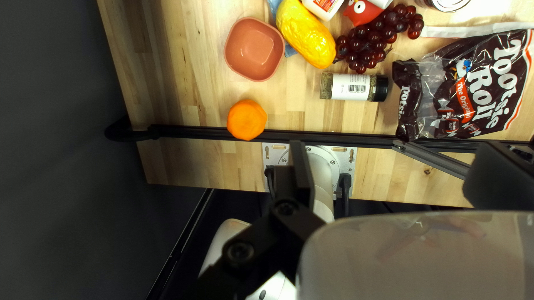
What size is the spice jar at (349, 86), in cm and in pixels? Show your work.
True span ≈ 10.6 cm
Edges: (320, 85), (388, 89)
Span in the image = √((388 - 320)² + (89 - 85)²) = 68 px
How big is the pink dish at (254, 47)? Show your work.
True span ≈ 9.4 cm
Edges: (240, 75), (266, 23)
Span in the image = √((266 - 240)² + (75 - 23)²) = 58 px
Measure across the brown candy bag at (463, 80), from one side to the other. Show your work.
True span ≈ 15.5 cm
Edges: (457, 40), (472, 136)
Span in the image = √((472 - 457)² + (136 - 40)²) = 97 px
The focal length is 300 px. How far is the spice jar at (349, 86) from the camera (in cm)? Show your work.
Depth = focal length · true span / span in the image = 300 · 10.6 / 68 = 46.8 cm
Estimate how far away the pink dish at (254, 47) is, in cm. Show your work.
Depth = focal length · true span / span in the image = 300 · 9.4 / 58 = 48.6 cm
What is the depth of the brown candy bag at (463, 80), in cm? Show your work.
Depth = focal length · true span / span in the image = 300 · 15.5 / 97 = 47.9 cm
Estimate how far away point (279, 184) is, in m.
0.12
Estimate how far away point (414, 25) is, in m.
0.43
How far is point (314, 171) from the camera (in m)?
0.50
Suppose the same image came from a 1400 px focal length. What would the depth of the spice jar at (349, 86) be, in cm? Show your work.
Depth = focal length · true span / span in the image = 1400 · 10.6 / 68 = 218.2 cm
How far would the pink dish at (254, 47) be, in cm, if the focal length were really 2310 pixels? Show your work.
Depth = focal length · true span / span in the image = 2310 · 9.4 / 58 = 374.4 cm
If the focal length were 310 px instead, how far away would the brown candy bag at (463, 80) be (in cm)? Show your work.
Depth = focal length · true span / span in the image = 310 · 15.5 / 97 = 49.5 cm
